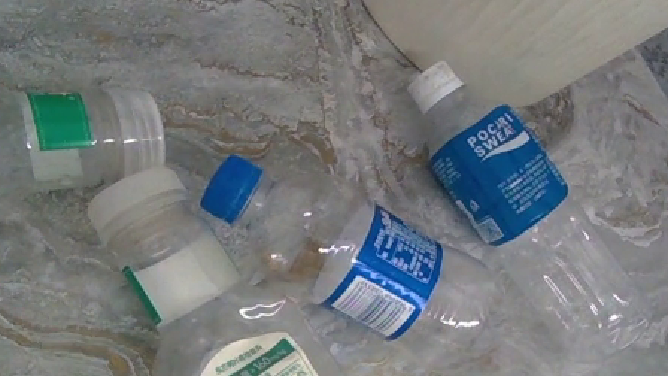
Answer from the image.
Input: Reading the photo left to right like a line of English text, do you come to the blue-labelled bottle at column 491, row 164 after or before the photo's centre?
Output: After
Input: A caption banner slides in from one edge of the photo. From which edge, bottom or top, must it come to cover the blue-labelled bottle at column 491, row 164 before the white cap at column 434, row 82?
Output: Bottom
